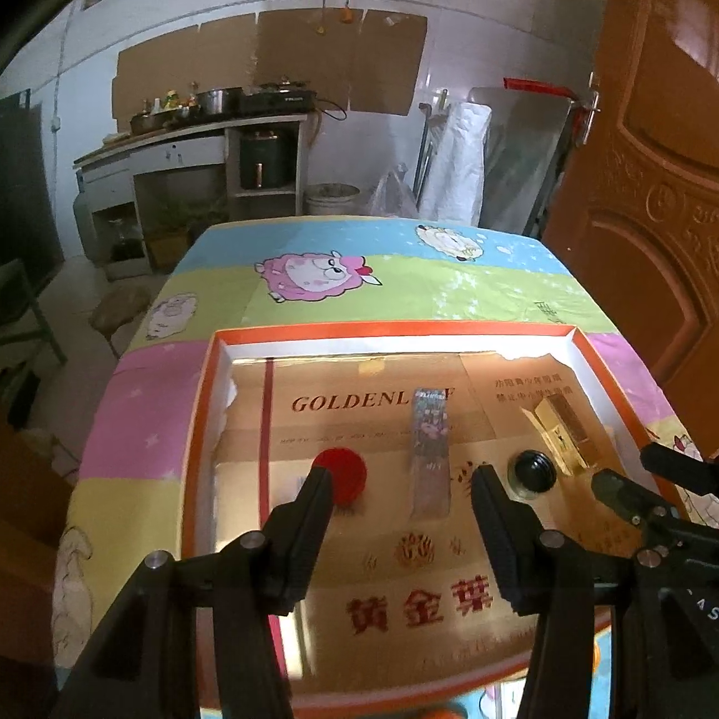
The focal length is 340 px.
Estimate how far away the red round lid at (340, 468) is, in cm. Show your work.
Real size ≈ 3.0 cm
Endpoints: (329, 449), (358, 497)
Apparent size = sqrt((358 - 329)^2 + (497 - 449)^2) = 56 px
Distance from the camera = focal length * real size / apparent size = 340 * 3.0 / 56 = 18.2 cm
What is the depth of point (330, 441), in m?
0.202
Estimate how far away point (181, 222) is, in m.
1.288
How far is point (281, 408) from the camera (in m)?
0.213
